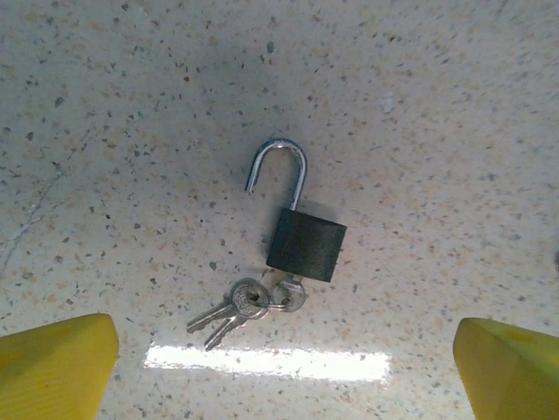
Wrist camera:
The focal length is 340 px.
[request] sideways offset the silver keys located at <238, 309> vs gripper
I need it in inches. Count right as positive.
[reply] -0.9
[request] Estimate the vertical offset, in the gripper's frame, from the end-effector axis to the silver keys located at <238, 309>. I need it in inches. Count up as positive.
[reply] -1.7
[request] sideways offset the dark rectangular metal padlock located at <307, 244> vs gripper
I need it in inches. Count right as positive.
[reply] +0.4
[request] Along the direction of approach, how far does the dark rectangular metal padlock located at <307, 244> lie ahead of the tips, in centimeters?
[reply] 6.4
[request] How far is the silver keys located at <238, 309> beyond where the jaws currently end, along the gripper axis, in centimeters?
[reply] 5.5
